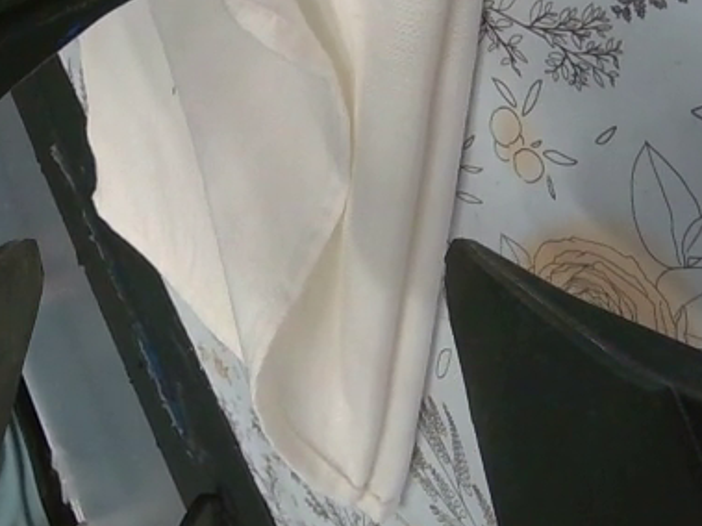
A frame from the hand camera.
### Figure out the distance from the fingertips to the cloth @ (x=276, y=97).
10.1 centimeters.

